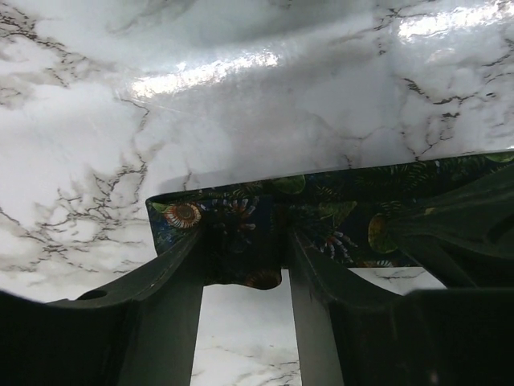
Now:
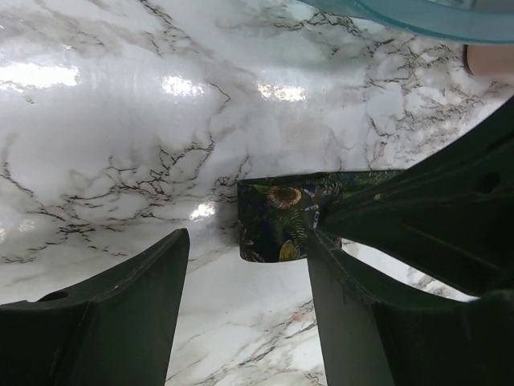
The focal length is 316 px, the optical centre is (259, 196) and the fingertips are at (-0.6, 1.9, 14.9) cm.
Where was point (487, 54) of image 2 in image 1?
out of view
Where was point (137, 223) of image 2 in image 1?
[98, 245]
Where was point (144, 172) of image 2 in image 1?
[88, 200]
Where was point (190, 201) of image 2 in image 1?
[139, 224]
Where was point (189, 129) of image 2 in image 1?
[115, 153]
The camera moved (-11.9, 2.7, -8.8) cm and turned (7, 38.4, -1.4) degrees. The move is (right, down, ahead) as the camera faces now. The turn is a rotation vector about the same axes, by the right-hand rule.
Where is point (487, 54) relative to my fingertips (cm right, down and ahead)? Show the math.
In image 1: out of view, so can't triangulate
Depth by eye ≈ 26.1 cm
Right of the camera ≈ 19.1 cm
Down from the camera ≈ -11.9 cm
Offset = (right, down, depth) − fingertips = (19.1, -11.9, 26.1) − (-0.6, 1.9, 14.9) = (19.7, -13.8, 11.2) cm
Would closing now pinch that exact spot? no
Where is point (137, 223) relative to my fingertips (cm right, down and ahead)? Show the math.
In image 1: (98, 245)
Lens distortion: small
Corrected for the turn = (98, 245) rotated by (-7, -38.4, 1.4) degrees = (-467, 358)
Shift in x = -467 − 137 = -604 px
Pixels from centre = -467 − 259 = -726 px
Depth = (focal length × move right − pixels from centre × move ahead) / shift = (316 × (-11.9) − (-726) × (-8.8)) / (-604) = (-3760.4 − 6388.8) / (-604) = -10149.2 / (-604) = 16.8 cm
Right of the camera = (x − centre x) × depth / focal length = (137 − 259) × 16.8 / 316 = -6.5 cm
Down from the camera = (y − centre y) × depth / focal length = (223 − 196) × 16.8 / 316 = 1.4 cm
Offset = (right, down, depth) − fingertips = (-6.5, 1.4, 16.8) − (-0.6, 1.9, 14.9) = (-5.9, -0.5, 1.9) cm
Would closing now pinch that exact spot? no
